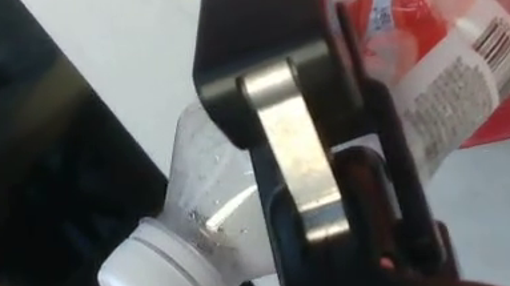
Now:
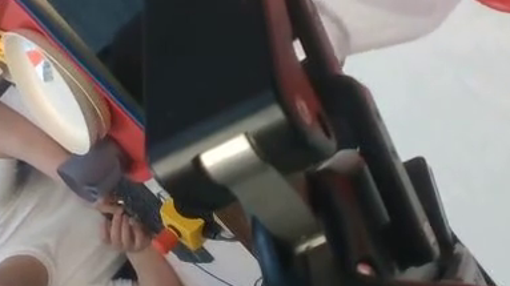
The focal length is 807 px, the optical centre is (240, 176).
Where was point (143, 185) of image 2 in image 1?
out of view
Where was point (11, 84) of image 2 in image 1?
out of view
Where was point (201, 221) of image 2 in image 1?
out of view
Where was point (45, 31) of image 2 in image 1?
out of view
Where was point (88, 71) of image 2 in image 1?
out of view
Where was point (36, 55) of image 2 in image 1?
out of view
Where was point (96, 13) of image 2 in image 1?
out of view
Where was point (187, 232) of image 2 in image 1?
out of view
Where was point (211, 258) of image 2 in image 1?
out of view
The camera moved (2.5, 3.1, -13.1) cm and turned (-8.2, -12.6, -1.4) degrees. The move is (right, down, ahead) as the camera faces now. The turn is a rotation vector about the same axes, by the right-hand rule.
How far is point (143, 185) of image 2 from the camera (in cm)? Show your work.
In image 1: out of view, so can't triangulate
Depth by eye ≈ 151.2 cm
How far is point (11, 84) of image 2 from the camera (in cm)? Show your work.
In image 1: out of view, so can't triangulate
Depth by eye ≈ 156.1 cm
